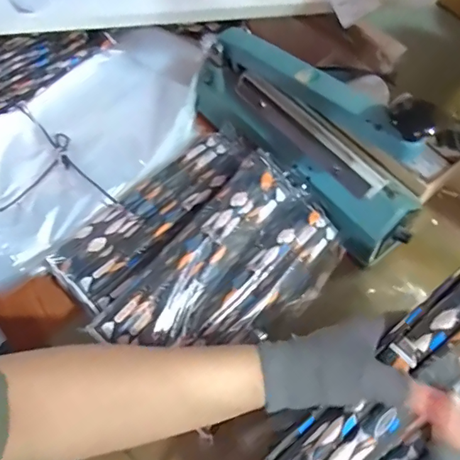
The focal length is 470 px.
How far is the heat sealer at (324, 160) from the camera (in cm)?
48.7
